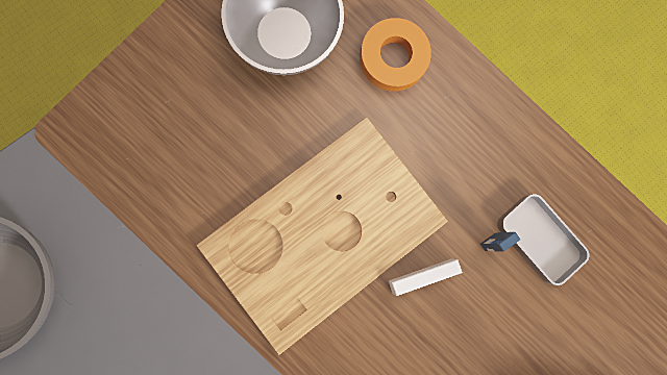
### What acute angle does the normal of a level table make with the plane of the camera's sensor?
84°

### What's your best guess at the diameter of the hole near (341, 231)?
3.9 centimeters

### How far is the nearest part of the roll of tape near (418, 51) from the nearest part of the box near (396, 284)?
17.5 centimeters

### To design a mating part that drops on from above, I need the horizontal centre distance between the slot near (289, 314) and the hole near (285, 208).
10.0 centimeters

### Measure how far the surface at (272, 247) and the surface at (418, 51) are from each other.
23.8 centimeters

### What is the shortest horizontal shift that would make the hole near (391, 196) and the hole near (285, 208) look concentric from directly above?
10.3 centimeters

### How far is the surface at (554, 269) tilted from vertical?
90°

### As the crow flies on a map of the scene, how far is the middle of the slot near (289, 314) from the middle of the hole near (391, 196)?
14.8 centimeters

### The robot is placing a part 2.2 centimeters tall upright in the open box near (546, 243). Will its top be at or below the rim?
no

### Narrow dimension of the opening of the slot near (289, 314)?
1.5 centimeters

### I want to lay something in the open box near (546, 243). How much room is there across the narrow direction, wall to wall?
4.6 centimeters

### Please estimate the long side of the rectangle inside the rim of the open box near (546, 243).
8.1 centimeters

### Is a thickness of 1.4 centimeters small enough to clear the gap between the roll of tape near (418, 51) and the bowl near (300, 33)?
yes

